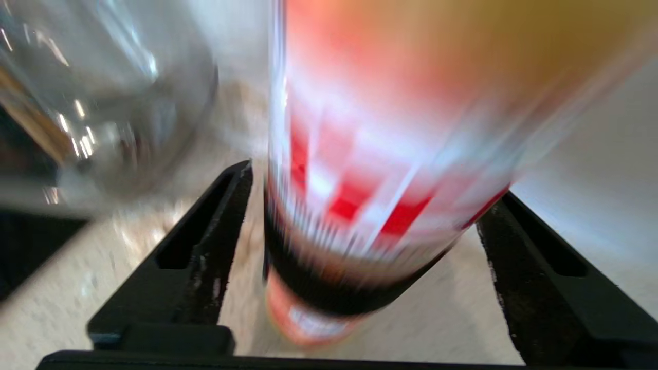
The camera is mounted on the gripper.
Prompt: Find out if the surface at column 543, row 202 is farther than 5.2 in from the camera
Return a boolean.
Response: true

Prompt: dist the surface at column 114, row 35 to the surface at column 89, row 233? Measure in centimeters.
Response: Looks like 11.4 cm.

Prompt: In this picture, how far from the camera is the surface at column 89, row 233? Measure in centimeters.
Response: Approximately 19.8 cm.

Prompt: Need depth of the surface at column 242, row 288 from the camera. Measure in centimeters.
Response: It's about 19.7 cm away.

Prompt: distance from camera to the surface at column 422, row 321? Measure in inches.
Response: 8.0 in or so.

